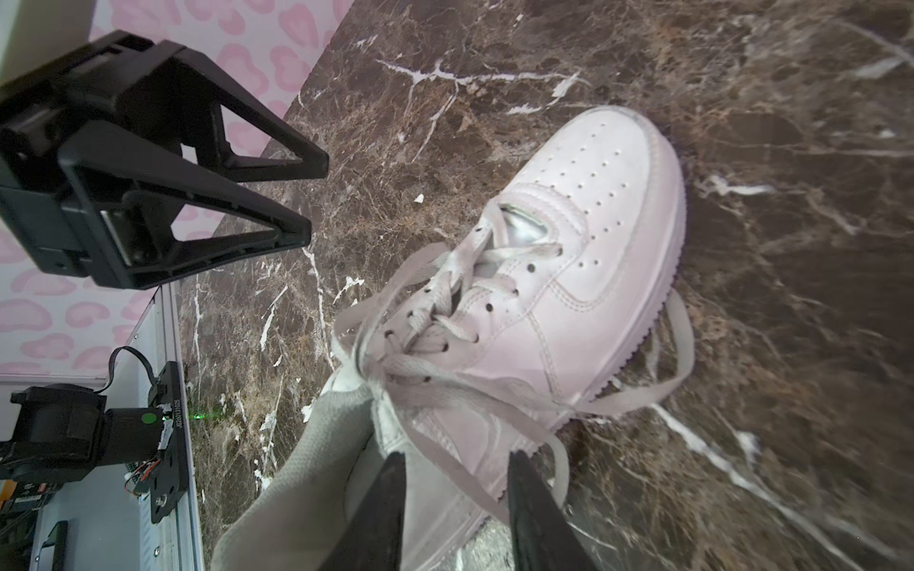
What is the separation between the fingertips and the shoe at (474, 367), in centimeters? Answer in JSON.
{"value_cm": 4.5}
